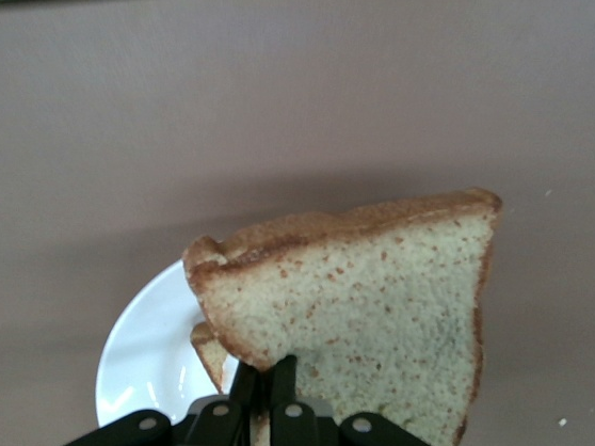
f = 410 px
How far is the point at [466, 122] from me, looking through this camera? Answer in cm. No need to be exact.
Close to 26 centimetres.
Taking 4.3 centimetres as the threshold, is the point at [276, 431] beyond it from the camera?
Yes.
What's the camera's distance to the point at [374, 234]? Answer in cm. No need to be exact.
Estimated at 14 centimetres.
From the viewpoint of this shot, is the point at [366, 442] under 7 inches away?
Yes.
